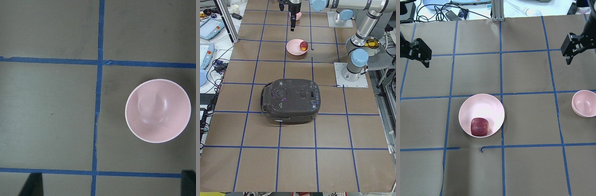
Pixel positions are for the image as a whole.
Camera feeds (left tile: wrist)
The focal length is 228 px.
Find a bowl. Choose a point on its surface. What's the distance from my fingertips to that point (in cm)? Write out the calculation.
Where the fingertips would meet: at (110, 176), depth ≈ 16.0 cm
Bowl: at (159, 111), depth ≈ 46.4 cm
Ahead = object depth - fingertip depth = 46.4 - 16.0 = 30.4 cm
Right of the fingertips ≈ 12.2 cm
Down from the fingertips ≈ -2.5 cm
Distance = sqrt(ahead^2 + right^2 + down^2) = sqrt(30.4^2 + 12.2^2 + (-2.5)^2) = 32.9 cm
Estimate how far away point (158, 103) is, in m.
0.46
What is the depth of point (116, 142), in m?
0.48
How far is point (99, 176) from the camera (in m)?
0.49
